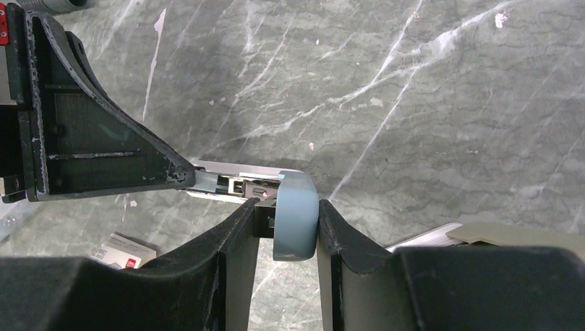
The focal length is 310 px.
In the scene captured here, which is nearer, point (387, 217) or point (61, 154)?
point (61, 154)

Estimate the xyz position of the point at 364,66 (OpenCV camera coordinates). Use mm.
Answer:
(50, -68, 215)

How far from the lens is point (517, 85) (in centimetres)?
18.2

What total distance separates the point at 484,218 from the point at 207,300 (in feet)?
0.602

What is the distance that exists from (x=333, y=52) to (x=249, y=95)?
0.236 feet

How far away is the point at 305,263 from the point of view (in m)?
0.231

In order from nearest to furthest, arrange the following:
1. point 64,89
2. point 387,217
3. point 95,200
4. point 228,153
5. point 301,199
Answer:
1. point 301,199
2. point 64,89
3. point 387,217
4. point 228,153
5. point 95,200

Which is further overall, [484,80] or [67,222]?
[67,222]

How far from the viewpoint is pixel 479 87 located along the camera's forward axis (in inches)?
7.46

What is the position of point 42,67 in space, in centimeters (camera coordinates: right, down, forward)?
(-13.3, -5.2, 16.9)

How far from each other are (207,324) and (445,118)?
0.185 metres

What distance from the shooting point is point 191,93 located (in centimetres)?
26.7

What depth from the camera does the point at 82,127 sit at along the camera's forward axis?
0.603ft

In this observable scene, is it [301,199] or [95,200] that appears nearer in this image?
[301,199]

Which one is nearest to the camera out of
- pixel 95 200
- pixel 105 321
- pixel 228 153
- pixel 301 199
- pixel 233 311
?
pixel 105 321

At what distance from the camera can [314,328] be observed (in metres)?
0.228

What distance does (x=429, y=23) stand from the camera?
0.655 ft

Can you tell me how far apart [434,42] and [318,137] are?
0.098 meters

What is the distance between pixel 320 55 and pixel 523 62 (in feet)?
0.416

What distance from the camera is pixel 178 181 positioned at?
0.208m

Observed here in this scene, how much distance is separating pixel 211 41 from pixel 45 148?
0.474 ft

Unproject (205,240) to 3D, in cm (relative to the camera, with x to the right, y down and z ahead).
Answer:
(-2.6, 2.2, 9.3)

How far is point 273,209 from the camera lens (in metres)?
0.135
